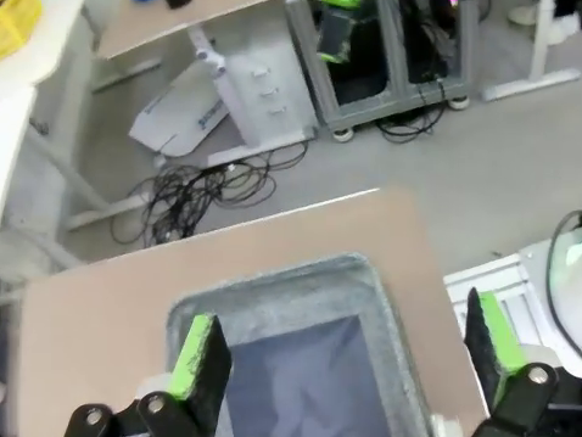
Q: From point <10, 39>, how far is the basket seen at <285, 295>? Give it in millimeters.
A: 1441 millimeters
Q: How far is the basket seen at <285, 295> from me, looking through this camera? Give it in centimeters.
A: 47.4 centimeters
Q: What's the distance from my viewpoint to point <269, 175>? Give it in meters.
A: 1.731 meters
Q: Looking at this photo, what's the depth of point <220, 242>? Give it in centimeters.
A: 56.1 centimeters
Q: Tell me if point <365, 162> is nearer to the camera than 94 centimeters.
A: no
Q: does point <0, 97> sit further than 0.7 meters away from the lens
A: yes
